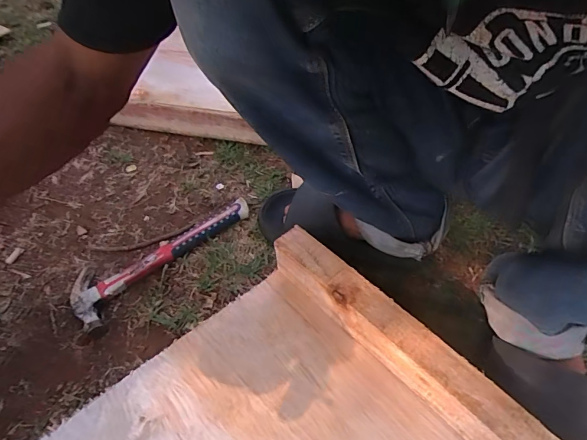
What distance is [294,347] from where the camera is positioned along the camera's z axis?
1.459 ft

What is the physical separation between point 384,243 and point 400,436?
212 mm

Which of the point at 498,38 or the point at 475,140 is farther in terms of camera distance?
the point at 475,140

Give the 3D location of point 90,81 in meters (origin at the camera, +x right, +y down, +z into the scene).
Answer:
(-0.167, -0.115, 0.333)

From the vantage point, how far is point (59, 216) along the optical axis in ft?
2.089

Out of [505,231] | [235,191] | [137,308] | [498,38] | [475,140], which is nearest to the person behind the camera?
[498,38]

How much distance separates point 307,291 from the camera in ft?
1.563

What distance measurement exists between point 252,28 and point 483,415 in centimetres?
35.3

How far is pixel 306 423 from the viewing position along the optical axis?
393mm

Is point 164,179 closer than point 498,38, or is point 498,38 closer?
point 498,38

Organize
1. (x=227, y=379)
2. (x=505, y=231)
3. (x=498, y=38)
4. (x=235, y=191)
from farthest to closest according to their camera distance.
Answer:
(x=235, y=191) > (x=505, y=231) > (x=227, y=379) > (x=498, y=38)

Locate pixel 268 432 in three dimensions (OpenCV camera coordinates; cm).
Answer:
(-2.4, 20.5, 39.0)

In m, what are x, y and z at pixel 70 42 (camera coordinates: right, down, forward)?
(-0.167, -0.133, 0.303)

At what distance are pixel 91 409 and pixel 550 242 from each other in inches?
17.35

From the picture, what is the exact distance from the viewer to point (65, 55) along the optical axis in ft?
1.008

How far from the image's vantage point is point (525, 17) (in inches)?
9.39

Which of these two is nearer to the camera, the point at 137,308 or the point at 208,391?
the point at 208,391

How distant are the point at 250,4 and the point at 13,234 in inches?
23.03

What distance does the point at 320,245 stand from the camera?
46.9 cm

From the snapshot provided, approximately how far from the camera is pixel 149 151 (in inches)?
28.80

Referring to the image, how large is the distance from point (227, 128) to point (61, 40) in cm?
41.4

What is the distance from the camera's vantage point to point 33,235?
0.616 metres

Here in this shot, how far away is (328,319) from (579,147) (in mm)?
299
